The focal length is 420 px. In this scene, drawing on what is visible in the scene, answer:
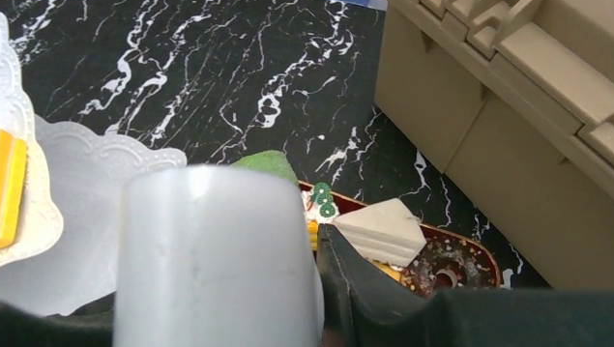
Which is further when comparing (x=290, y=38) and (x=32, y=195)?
(x=290, y=38)

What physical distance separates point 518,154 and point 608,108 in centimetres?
8.7

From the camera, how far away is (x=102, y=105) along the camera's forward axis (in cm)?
43.2

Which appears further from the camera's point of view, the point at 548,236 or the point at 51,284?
the point at 51,284

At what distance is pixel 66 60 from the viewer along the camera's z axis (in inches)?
18.15

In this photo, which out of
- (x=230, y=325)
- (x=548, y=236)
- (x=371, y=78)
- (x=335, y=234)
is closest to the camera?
(x=230, y=325)

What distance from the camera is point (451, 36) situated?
25.2 cm

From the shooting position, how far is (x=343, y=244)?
0.119m

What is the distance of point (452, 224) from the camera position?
372 millimetres

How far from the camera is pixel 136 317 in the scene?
0.063 meters

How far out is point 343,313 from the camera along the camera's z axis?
3.21 inches

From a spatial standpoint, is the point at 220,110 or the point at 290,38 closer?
the point at 220,110

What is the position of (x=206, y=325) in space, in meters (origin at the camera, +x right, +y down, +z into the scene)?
(-0.016, 0.025, 0.067)

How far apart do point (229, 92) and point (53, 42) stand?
8.80 inches

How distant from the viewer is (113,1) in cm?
50.8

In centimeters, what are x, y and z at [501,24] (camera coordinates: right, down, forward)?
(10.0, -7.6, 21.9)

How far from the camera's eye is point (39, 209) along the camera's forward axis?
0.223 metres

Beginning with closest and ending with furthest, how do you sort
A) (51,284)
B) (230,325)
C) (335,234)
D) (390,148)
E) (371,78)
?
(230,325) → (335,234) → (51,284) → (390,148) → (371,78)

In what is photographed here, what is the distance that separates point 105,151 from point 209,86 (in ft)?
0.411

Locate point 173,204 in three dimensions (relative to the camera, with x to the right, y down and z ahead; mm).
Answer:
(-24, 5, 73)

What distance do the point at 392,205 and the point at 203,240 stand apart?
274 millimetres

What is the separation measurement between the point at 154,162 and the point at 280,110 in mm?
135

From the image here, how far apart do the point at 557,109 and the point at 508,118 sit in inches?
2.42
